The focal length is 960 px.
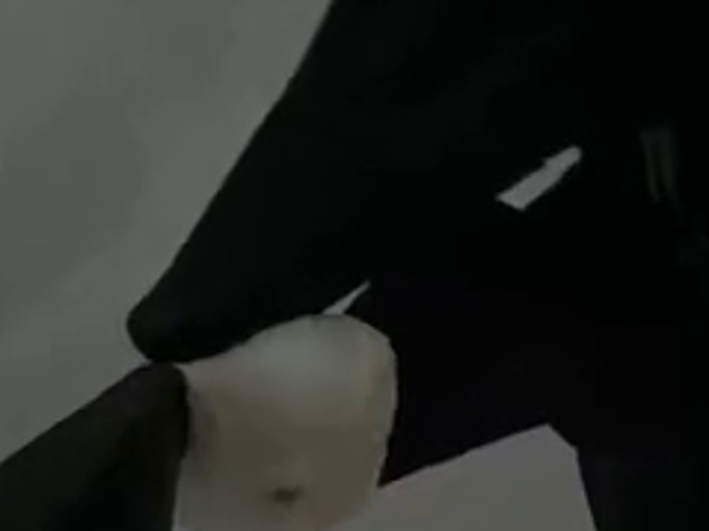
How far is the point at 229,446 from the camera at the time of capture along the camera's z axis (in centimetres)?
10.8

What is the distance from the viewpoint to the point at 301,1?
35.7 cm

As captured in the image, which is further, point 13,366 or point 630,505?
point 13,366

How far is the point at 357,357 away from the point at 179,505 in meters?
0.03

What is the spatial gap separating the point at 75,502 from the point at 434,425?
0.08 meters

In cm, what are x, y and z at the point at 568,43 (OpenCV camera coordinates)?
(2.3, -2.5, 10.7)

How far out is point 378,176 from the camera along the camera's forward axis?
0.351 feet

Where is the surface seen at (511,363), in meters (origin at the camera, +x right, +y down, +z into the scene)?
(0.022, 0.014, 0.137)

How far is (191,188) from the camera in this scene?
31.6 cm

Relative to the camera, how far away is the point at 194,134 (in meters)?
0.32

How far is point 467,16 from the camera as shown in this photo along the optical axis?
10.6 centimetres

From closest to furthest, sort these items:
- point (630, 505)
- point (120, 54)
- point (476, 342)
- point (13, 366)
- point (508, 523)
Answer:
1. point (630, 505)
2. point (476, 342)
3. point (13, 366)
4. point (120, 54)
5. point (508, 523)

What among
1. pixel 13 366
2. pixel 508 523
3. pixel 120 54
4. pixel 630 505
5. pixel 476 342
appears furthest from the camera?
pixel 508 523

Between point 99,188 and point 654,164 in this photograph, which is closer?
point 654,164

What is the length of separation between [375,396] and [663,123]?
5.8 centimetres

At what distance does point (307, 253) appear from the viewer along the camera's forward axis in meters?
0.11

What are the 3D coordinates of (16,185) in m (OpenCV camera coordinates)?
(-0.099, -0.023, 0.274)

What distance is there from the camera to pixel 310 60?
0.383ft

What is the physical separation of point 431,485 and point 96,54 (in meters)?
0.20

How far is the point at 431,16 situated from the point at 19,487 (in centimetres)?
6.8

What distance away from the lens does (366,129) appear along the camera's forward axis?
0.11 meters

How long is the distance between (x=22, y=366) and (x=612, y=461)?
0.21m

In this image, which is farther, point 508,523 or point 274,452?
point 508,523
